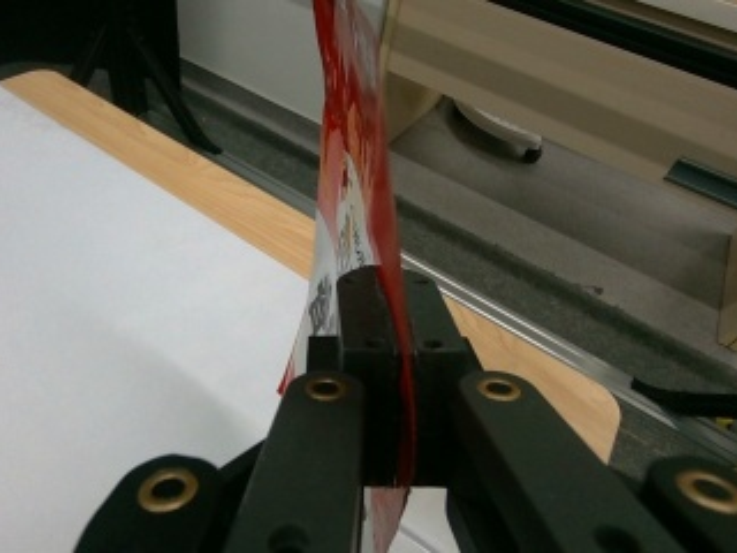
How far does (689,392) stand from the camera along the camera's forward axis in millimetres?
1162

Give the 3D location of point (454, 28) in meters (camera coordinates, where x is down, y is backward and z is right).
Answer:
(-0.628, -1.278, 0.217)

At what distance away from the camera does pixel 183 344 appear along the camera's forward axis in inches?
14.85

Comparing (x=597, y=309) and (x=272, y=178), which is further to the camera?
(x=272, y=178)

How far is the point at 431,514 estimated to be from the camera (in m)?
0.32

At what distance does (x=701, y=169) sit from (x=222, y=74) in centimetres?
145.5

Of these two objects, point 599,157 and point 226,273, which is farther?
point 599,157

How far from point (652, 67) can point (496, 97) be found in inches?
13.87

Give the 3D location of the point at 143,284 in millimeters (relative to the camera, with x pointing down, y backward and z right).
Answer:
(7, -410, -189)

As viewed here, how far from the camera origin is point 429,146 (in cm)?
179.3

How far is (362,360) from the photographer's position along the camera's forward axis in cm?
8.0

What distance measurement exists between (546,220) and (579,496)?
5.438ft

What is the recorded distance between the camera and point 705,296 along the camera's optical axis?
58.58 inches

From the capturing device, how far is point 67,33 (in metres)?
1.37

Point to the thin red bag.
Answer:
(358, 217)

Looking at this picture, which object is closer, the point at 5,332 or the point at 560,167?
the point at 5,332

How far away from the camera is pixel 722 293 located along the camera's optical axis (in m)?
1.50

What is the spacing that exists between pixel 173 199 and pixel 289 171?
113.3cm
